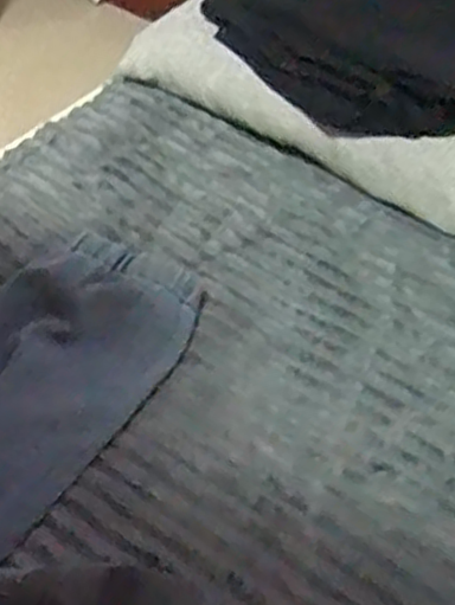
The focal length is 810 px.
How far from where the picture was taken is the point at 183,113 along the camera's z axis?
0.819m

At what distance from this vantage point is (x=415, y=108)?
0.741 m

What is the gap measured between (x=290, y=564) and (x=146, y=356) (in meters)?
0.184

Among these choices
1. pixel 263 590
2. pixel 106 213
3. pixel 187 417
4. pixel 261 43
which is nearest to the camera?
pixel 263 590

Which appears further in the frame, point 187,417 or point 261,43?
point 261,43

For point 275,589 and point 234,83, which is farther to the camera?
point 234,83

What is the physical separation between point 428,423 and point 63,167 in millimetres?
393

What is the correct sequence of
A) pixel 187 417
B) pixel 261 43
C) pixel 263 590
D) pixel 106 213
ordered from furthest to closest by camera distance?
pixel 261 43 > pixel 106 213 > pixel 187 417 > pixel 263 590

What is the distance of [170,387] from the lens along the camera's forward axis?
61.4 centimetres

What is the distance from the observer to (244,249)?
2.349 feet

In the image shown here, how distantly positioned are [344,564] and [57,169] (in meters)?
0.432

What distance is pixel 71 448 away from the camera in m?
0.552

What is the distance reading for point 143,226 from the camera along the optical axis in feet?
2.345

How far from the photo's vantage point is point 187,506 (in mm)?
540

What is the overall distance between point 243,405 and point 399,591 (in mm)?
173

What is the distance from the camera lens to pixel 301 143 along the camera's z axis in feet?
2.574

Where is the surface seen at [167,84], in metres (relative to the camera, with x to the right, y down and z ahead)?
(-0.061, -0.217, 0.829)

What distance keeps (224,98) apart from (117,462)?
403 mm

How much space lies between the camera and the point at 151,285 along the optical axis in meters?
0.638

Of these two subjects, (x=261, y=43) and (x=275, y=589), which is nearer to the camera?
(x=275, y=589)

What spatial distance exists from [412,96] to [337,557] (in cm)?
42.7

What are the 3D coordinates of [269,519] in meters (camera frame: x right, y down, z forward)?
(0.028, 0.144, 0.534)

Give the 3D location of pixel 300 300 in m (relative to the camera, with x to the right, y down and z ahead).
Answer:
(0.060, -0.001, 0.681)
